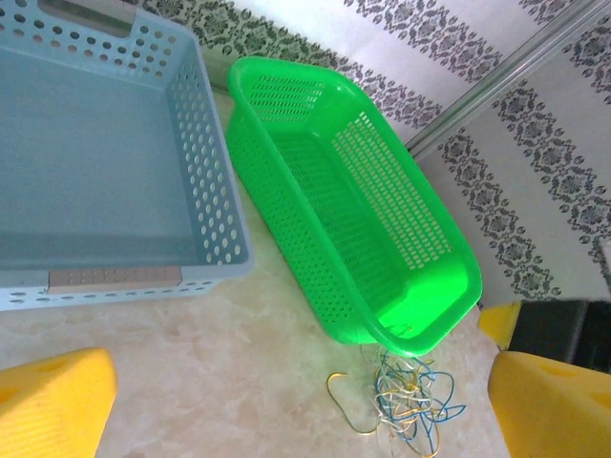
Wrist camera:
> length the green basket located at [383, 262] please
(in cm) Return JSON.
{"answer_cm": 37.1}
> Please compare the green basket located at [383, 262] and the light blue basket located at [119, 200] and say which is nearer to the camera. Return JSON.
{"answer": "light blue basket"}
